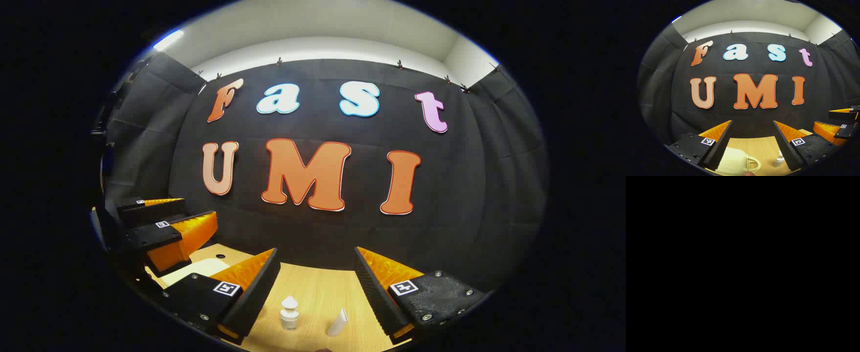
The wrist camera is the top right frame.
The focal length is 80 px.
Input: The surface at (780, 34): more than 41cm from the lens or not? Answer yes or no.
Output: Yes.
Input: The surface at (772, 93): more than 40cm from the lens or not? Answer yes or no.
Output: Yes.
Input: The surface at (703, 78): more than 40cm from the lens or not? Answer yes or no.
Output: Yes.
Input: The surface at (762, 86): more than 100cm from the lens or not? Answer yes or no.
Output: No.
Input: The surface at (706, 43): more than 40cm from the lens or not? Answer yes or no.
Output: Yes.
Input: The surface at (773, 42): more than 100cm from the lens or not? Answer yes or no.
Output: No.
